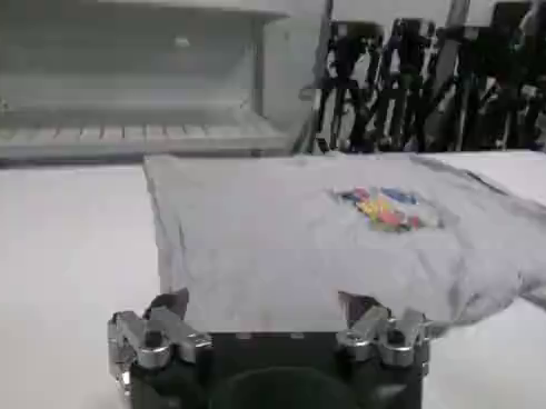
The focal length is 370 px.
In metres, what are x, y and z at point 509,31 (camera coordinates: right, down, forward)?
(0.803, -0.589, 1.325)

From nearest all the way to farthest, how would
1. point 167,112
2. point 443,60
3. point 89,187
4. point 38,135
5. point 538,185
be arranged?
1. point 89,187
2. point 538,185
3. point 38,135
4. point 167,112
5. point 443,60

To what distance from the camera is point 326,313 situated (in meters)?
0.325

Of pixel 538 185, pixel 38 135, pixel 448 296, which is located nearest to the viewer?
pixel 448 296

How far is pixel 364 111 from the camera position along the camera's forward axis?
120.0 centimetres

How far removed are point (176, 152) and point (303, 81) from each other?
2.064 feet

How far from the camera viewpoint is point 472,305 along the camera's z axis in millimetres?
361

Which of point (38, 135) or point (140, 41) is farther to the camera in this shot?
point (140, 41)

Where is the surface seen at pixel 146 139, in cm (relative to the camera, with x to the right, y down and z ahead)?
(-34.9, -17.8, 98.1)

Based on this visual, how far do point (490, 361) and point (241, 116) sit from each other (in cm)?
113.2

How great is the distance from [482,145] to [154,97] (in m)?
1.236

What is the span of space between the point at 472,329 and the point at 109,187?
1.577 ft

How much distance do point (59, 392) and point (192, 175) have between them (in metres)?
0.404

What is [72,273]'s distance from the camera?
0.342 metres

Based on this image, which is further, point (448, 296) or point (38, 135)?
point (38, 135)

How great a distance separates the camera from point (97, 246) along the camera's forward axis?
389 millimetres

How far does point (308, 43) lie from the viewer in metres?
1.323

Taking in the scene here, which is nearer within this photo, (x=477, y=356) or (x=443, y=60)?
(x=477, y=356)

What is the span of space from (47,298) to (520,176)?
823 millimetres

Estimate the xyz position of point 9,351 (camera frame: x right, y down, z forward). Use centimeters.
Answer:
(-19.5, 10.9, 25.2)

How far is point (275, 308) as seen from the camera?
0.323 meters

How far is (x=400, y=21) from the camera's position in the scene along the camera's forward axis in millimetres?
1233

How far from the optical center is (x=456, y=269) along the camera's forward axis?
1.362 ft
